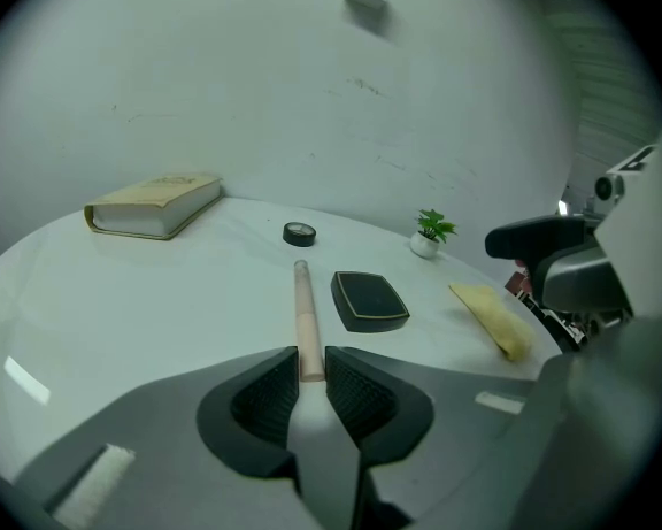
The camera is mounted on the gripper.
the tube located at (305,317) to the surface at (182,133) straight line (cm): 45
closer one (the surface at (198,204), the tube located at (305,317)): tube located at (305,317)
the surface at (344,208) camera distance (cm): 44
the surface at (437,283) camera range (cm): 28
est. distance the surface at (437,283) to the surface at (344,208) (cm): 28
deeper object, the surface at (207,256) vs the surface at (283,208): surface at (283,208)
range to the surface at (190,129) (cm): 24
